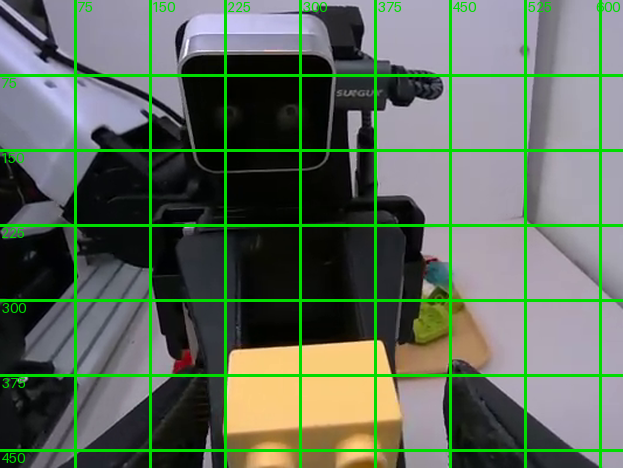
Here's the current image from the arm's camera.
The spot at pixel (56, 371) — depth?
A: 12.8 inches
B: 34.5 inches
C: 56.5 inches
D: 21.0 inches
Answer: D
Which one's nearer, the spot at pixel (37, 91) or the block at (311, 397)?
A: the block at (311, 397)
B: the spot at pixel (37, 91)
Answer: A
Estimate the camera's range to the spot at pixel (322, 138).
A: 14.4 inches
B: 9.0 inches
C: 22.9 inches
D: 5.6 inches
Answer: D
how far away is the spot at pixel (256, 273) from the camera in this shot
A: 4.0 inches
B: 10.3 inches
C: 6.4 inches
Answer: C
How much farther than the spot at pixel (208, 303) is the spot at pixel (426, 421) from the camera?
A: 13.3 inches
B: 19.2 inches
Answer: A
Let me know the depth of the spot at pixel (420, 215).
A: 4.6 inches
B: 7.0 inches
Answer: B
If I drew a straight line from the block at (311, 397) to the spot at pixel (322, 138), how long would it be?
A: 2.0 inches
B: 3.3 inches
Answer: B
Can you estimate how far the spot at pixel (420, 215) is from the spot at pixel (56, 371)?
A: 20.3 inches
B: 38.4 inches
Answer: A
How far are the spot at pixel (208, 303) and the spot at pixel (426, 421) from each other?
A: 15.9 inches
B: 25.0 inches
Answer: A
